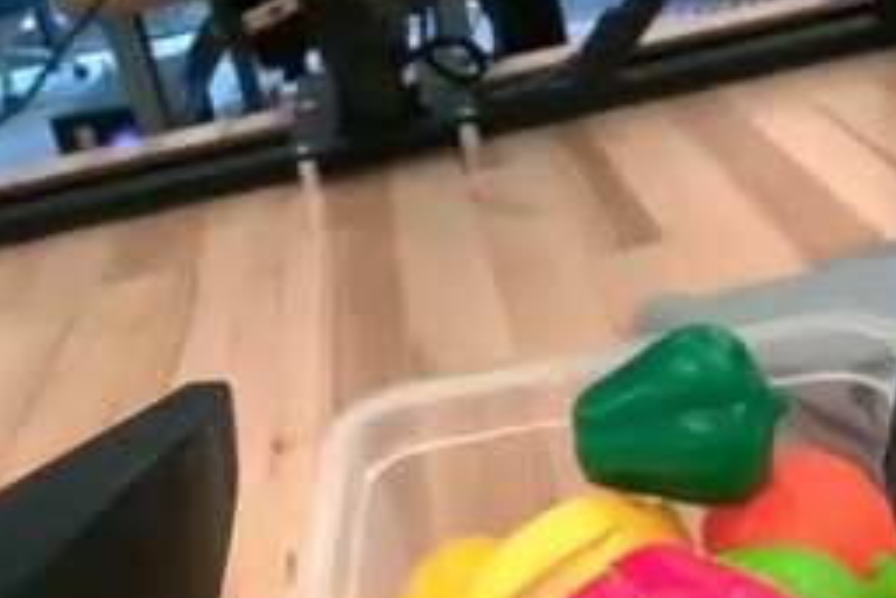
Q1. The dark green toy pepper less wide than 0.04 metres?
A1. no

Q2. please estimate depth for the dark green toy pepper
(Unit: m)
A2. The camera is 0.290 metres from the dark green toy pepper.

